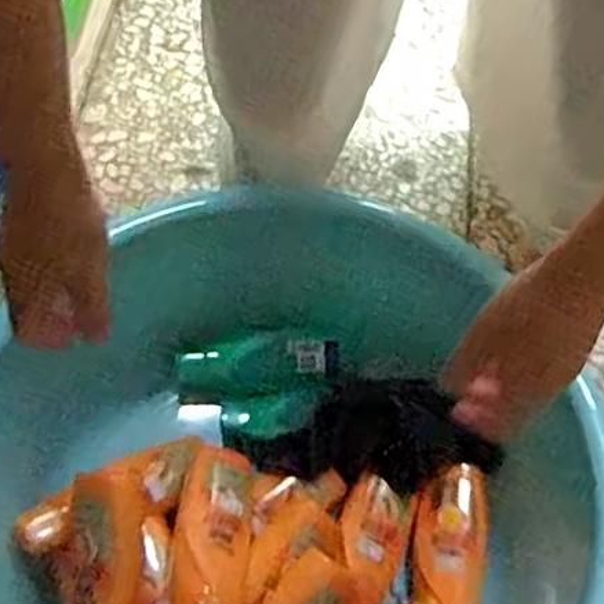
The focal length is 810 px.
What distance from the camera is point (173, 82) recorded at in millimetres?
938

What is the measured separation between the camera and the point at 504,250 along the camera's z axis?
853 millimetres

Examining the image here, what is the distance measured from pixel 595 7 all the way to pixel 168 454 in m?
0.46

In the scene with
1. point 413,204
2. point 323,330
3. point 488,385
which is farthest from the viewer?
point 413,204

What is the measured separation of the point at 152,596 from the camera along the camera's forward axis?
1.935 ft

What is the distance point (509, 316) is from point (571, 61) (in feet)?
0.87

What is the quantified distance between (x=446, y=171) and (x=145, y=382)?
40.9 centimetres

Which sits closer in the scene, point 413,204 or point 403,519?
point 403,519

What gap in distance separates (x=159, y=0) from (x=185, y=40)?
6.6 centimetres

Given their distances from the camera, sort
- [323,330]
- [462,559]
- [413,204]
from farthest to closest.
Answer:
[413,204] → [323,330] → [462,559]

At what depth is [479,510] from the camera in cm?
67.5

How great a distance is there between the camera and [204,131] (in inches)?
35.33

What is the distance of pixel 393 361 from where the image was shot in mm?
710

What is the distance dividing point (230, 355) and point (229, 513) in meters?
0.16

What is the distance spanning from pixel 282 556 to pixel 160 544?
9.3cm

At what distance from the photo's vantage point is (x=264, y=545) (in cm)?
62.7

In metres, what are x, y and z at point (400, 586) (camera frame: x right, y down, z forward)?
(0.080, 0.232, 0.655)

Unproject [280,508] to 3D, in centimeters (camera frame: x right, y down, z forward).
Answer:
(-1.7, 16.6, 64.8)

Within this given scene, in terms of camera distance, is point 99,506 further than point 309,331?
No

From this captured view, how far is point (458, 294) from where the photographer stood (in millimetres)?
713

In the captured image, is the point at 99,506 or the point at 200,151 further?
the point at 200,151

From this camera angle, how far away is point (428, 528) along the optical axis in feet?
2.20

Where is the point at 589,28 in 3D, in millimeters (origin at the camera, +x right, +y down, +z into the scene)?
(198, -188, 572)
